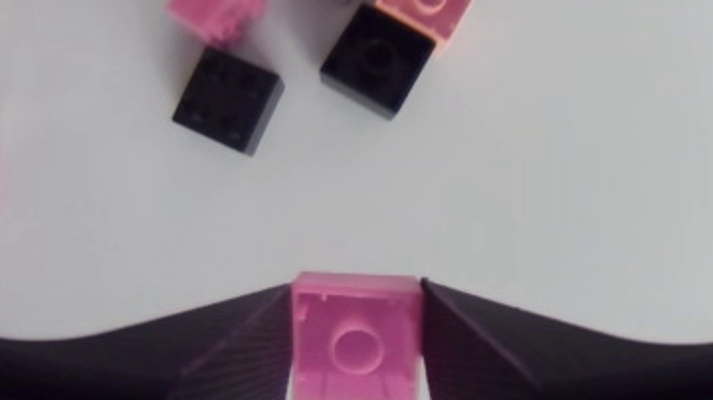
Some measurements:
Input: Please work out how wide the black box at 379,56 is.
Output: 31 mm
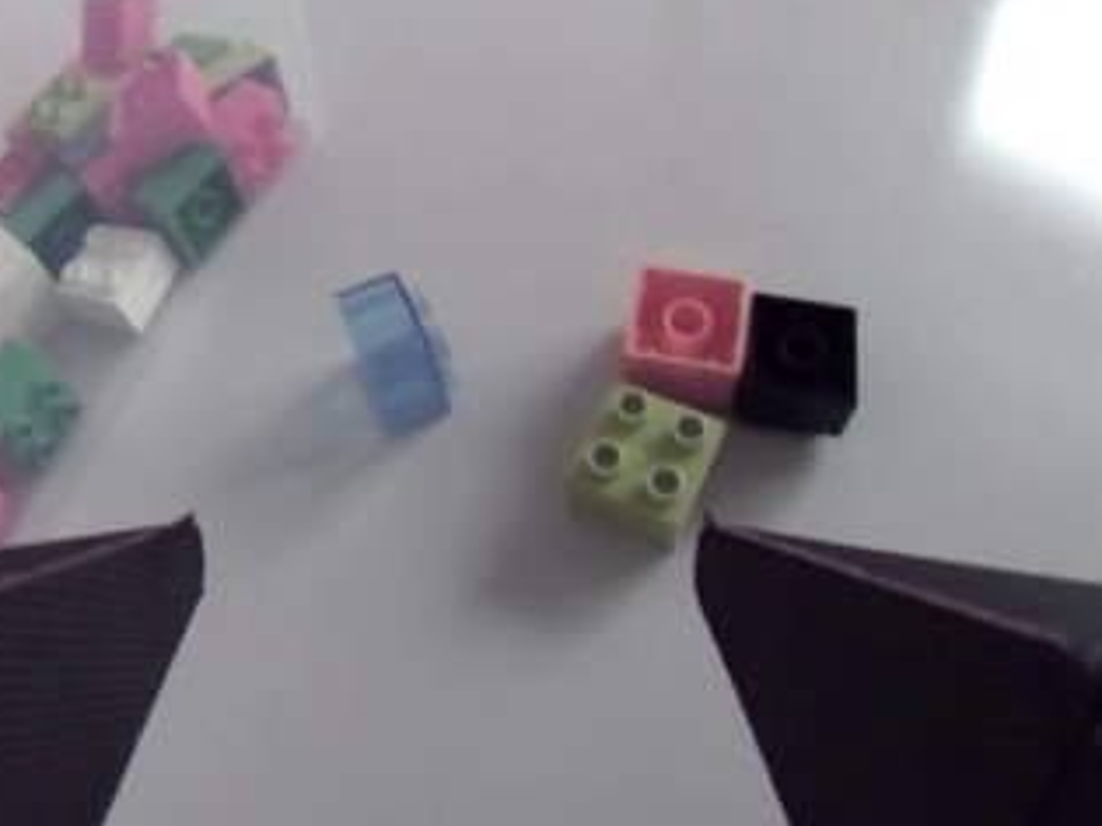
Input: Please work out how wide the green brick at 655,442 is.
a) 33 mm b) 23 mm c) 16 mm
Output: a) 33 mm
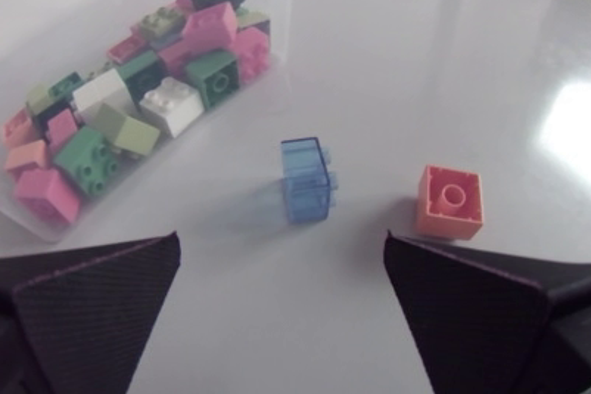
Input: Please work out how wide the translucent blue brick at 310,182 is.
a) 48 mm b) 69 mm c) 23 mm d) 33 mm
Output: c) 23 mm
